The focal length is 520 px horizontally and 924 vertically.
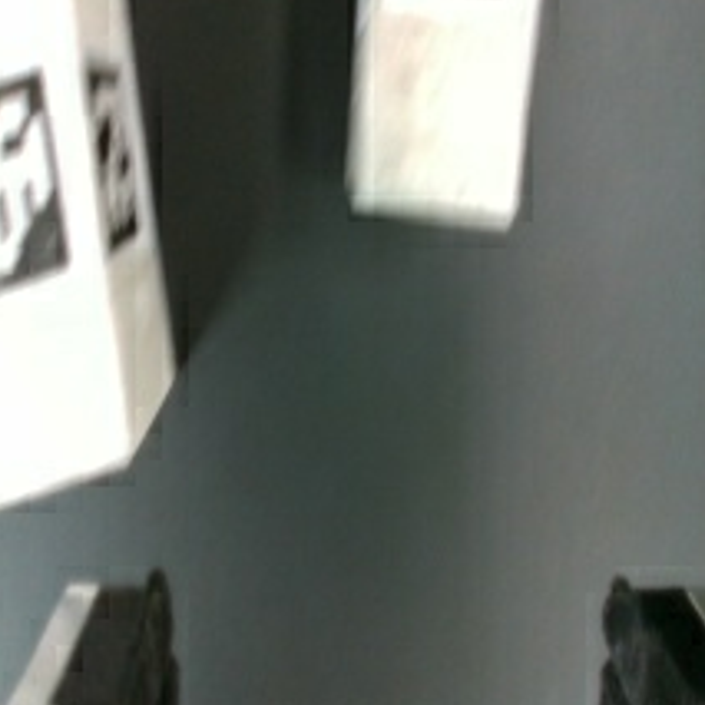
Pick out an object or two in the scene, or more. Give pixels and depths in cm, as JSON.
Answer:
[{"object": "tagged leg", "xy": [61, 249], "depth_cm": 9.4}]

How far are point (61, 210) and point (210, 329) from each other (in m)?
0.04

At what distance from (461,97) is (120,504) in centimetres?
10.0

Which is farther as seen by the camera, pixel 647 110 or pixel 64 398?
pixel 647 110

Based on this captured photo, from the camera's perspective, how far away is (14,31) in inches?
3.51

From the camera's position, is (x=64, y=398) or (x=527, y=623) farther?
(x=527, y=623)

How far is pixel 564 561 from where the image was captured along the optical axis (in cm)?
14.5

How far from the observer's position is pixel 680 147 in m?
0.13

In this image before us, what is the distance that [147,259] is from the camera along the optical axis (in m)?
0.12

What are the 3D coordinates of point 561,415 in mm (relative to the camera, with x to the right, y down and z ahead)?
(55, 9, 139)

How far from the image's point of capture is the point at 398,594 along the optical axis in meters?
0.14

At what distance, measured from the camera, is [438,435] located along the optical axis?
0.451ft

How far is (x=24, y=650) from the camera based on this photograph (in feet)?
0.45

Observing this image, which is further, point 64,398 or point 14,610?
point 14,610

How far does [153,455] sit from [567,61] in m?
0.12

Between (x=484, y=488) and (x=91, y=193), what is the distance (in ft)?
0.33

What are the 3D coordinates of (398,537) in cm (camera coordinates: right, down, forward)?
(1.2, 2.8, 14.0)

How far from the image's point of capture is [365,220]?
12.9cm
